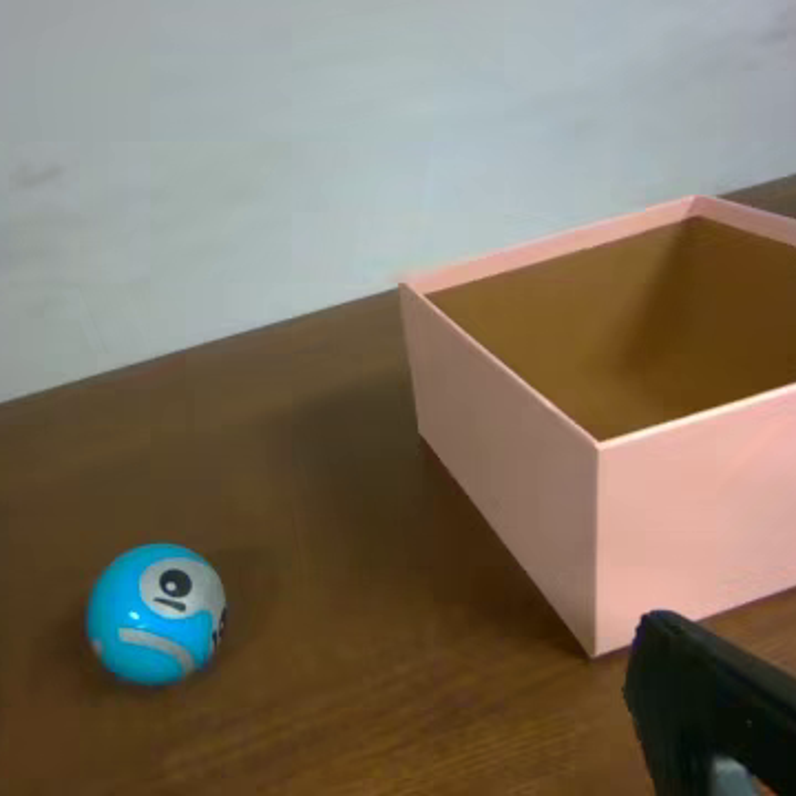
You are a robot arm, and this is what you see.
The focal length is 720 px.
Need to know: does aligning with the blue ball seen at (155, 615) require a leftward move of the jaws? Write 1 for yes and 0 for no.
1
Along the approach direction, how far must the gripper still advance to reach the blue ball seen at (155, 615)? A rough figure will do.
Roughly 15 cm.
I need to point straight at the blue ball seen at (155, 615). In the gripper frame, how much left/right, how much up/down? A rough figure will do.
Left 5 cm, then down 13 cm.
